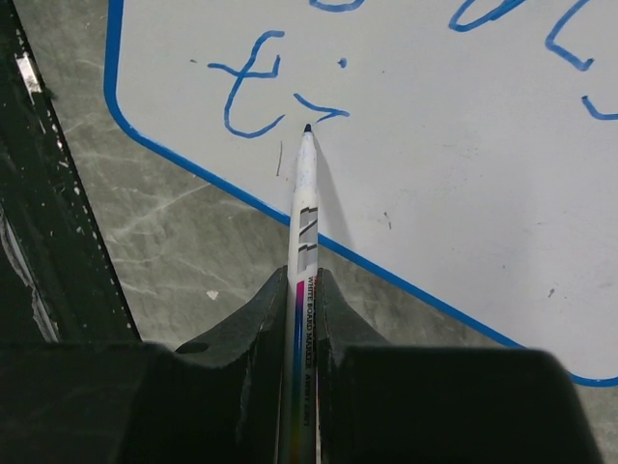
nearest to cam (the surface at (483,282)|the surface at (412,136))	The surface at (412,136)
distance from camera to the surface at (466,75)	13.5 centimetres
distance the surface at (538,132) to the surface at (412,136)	4.6 centimetres
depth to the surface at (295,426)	10.2 centimetres
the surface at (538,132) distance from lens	14.1 centimetres
